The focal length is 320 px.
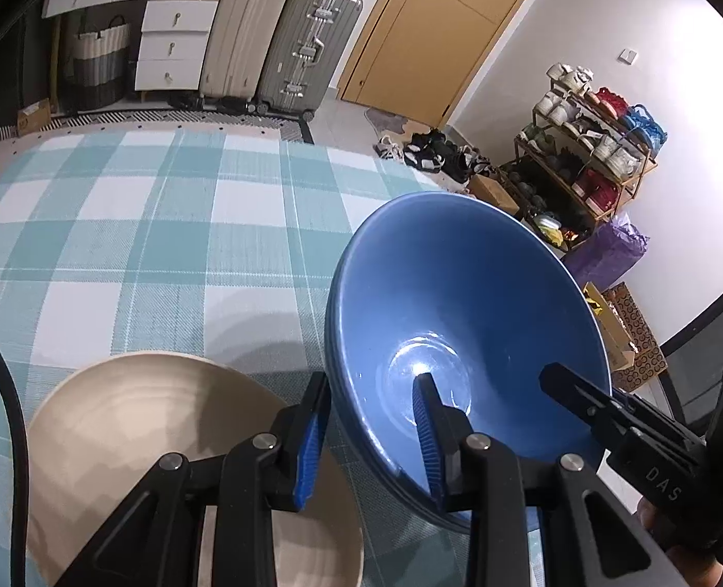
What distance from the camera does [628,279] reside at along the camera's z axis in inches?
59.81

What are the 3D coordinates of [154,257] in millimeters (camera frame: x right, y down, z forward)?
(-223, -39, 287)

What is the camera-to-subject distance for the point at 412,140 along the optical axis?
2.267 metres

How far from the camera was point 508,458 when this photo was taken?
6.3 cm

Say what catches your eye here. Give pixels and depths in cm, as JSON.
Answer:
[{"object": "glossy blue ceramic bowl", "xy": [462, 305], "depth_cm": 19.3}, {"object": "cream ribbed bowl", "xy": [121, 439], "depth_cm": 16.1}]

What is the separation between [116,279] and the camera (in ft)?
0.811

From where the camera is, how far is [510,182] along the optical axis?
1.967 meters

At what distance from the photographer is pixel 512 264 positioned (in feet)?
0.606

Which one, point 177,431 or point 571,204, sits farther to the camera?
point 571,204

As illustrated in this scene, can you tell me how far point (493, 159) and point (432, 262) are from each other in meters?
2.904

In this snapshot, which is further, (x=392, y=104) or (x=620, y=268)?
(x=392, y=104)

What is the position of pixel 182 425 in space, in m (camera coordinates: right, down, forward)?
(-0.130, 0.095, 0.188)

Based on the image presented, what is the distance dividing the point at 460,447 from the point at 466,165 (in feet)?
8.181

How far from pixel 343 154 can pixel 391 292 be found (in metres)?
0.476

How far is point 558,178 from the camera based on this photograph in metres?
1.631

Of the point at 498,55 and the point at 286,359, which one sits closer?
the point at 286,359

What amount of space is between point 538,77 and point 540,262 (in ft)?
9.789

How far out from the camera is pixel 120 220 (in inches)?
11.30
